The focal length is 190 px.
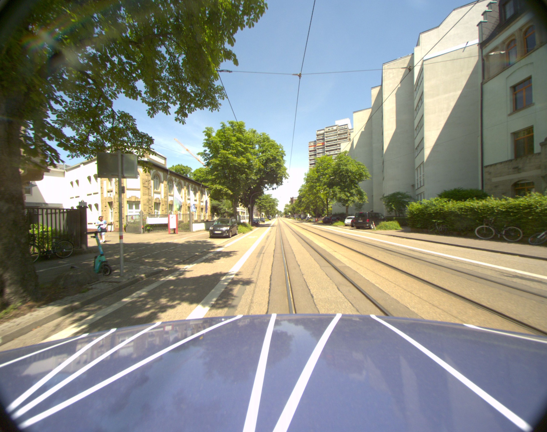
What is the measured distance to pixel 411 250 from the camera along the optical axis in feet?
28.1

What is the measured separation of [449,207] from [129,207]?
29.0 metres

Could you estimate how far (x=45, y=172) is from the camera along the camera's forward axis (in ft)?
12.5

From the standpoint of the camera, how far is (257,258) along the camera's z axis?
26.0 feet

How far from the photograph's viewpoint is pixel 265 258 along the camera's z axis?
25.4 ft

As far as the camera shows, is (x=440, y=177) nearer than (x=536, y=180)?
No

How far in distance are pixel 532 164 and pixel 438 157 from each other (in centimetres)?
982

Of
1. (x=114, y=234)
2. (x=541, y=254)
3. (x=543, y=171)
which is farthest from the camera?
(x=114, y=234)

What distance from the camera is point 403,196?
87.0ft

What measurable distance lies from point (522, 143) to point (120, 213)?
3507cm

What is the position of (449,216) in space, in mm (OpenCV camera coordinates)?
(11491, -119, 12598)

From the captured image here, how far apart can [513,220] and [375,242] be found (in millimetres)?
6045

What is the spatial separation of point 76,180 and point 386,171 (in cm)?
4502

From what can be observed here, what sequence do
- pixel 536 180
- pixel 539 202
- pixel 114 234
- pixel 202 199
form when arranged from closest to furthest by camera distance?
pixel 539 202 < pixel 536 180 < pixel 114 234 < pixel 202 199

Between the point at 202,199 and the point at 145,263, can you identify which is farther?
the point at 202,199

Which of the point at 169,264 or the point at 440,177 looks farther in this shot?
the point at 440,177

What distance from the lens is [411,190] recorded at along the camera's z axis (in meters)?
29.3

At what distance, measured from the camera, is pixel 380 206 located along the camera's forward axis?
36.0m

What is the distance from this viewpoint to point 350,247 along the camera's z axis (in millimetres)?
9514

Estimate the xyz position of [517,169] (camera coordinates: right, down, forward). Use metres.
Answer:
(17.37, -3.50, 13.75)

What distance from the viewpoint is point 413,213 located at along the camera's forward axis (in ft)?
51.6

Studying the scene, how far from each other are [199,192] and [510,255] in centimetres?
3725

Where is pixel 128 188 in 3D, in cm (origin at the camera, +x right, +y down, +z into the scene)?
(-1589, -322, 2093)
